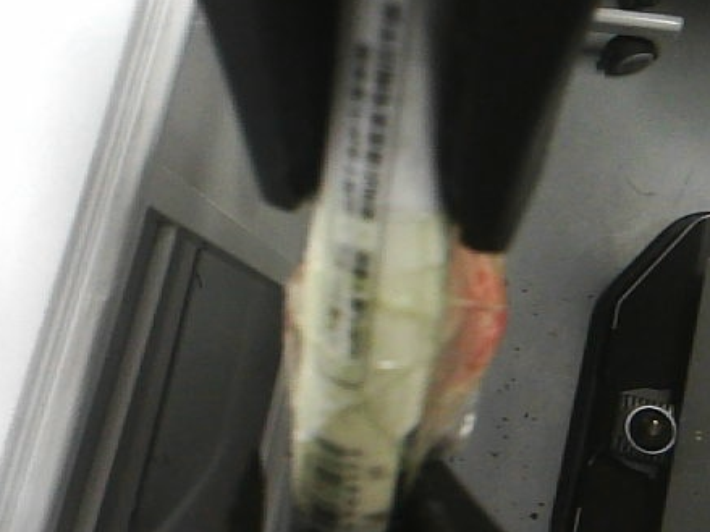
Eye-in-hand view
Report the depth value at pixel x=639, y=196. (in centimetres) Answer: About 106.1 centimetres.
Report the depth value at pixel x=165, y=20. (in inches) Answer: Estimated at 10.7 inches.
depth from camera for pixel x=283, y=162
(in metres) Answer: Its depth is about 0.079 metres.
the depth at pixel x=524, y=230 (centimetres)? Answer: Its depth is about 107.9 centimetres.
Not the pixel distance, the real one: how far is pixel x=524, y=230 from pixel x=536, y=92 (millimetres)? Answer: I'd say 1037 millimetres.
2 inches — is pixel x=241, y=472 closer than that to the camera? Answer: No
